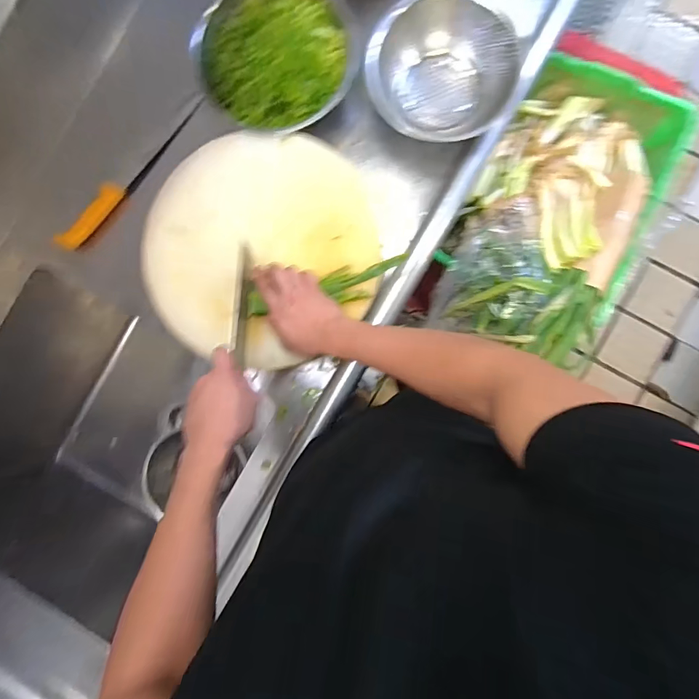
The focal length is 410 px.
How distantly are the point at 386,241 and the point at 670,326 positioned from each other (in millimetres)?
1225

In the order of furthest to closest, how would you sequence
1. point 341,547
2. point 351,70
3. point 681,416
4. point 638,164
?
1. point 681,416
2. point 638,164
3. point 351,70
4. point 341,547

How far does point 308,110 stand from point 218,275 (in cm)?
29.1

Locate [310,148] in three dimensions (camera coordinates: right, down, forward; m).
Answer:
(-0.059, -0.308, 0.611)

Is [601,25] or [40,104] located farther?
[601,25]

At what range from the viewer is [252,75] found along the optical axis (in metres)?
0.59

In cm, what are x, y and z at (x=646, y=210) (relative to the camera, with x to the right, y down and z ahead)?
(57.4, -26.9, 75.5)

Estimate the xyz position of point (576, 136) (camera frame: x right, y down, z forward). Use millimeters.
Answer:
(455, -428, 783)

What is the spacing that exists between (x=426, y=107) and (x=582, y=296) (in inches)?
16.59

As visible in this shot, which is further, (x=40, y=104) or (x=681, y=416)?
(x=681, y=416)

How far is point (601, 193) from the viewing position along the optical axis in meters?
0.75

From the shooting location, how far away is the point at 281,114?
0.62m

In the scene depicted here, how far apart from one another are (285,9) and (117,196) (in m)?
0.41

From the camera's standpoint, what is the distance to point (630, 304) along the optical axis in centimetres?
137.8

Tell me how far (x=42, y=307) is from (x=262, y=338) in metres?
0.48

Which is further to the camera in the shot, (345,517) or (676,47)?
(676,47)

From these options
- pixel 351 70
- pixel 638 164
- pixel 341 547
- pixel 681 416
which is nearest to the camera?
pixel 341 547

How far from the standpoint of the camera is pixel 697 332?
1.32 metres

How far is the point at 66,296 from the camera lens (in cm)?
82.3

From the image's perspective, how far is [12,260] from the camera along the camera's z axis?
27.94 inches

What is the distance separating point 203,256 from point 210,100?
0.27m

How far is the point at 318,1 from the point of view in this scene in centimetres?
61.0

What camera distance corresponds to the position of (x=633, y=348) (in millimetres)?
1365
